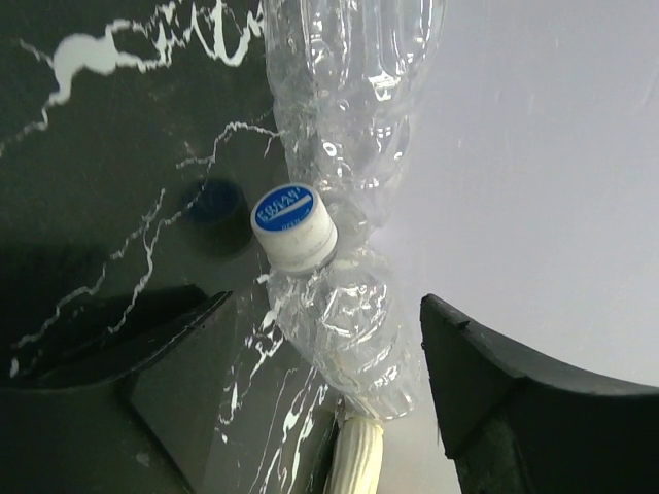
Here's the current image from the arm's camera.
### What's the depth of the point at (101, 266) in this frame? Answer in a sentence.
In this image, the depth of the point at (101, 266) is roughly 9.9 centimeters.

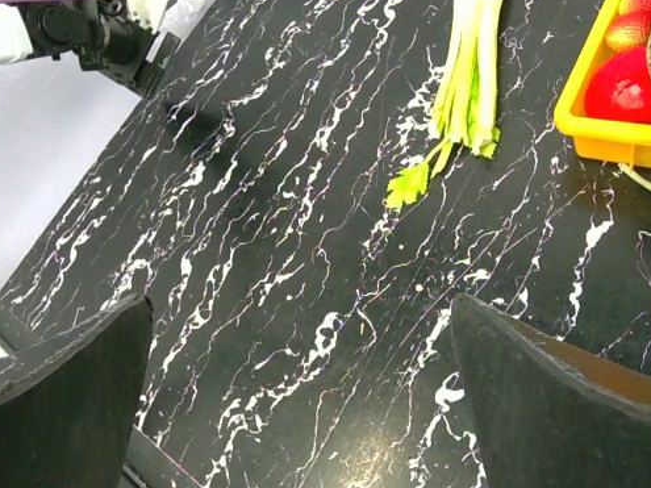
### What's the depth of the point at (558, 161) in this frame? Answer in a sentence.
In this image, the depth of the point at (558, 161) is roughly 48.2 centimeters.

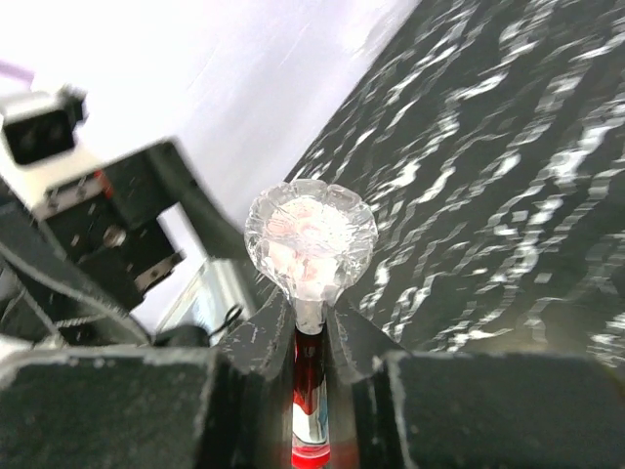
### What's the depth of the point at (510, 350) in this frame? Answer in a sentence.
In this image, the depth of the point at (510, 350) is roughly 34.4 centimeters.

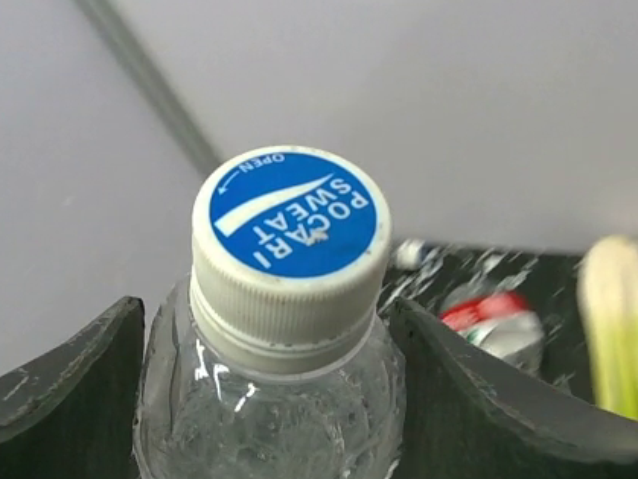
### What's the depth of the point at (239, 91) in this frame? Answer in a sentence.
In this image, the depth of the point at (239, 91) is roughly 72.8 centimeters.

